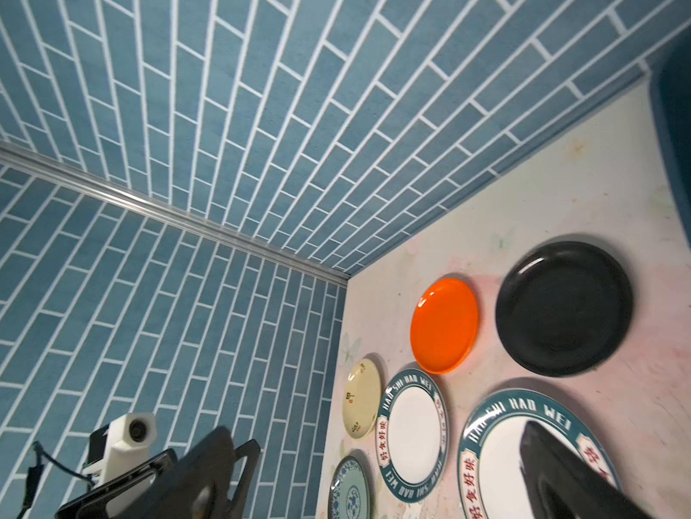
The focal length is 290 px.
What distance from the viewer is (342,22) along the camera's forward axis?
361mm

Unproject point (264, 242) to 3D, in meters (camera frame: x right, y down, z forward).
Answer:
(-0.222, -0.043, 0.838)

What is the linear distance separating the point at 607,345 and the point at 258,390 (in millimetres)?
703

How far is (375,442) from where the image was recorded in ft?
1.780

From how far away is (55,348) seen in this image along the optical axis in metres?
0.601

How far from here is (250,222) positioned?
0.765 metres

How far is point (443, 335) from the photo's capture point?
474 mm

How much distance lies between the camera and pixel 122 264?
695 mm

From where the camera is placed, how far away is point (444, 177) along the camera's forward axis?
540mm

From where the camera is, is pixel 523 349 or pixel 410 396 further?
pixel 410 396

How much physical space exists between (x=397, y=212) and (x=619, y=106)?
38.6 centimetres

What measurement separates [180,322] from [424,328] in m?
0.562

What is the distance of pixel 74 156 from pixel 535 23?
2.793 feet

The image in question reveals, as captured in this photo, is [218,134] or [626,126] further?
[218,134]

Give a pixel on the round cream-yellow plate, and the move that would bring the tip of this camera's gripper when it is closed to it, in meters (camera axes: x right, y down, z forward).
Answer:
(361, 397), offset (0.030, 0.230, 0.539)

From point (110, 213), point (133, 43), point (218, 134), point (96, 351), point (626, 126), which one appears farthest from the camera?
point (110, 213)

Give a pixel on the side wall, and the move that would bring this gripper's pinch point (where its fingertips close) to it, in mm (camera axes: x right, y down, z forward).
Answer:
[174, 336], offset (-394, 112, 599)

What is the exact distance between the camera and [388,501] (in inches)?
18.63

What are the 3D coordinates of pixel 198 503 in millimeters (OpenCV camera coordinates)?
(-39, 61, 80)
